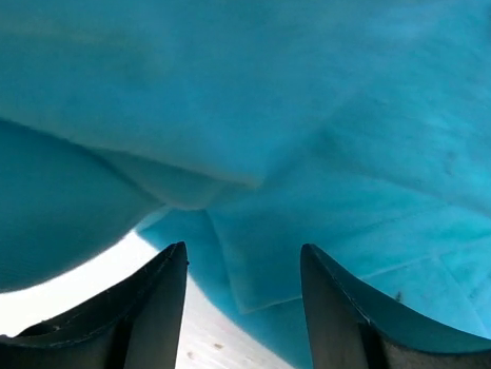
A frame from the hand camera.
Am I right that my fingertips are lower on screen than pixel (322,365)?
No.
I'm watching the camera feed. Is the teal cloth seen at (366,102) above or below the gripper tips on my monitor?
The teal cloth seen at (366,102) appears above the gripper tips in the picture.
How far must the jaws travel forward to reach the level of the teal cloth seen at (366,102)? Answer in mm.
Around 42 mm to go.
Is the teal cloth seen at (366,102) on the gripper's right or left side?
Pretty sure it's right.
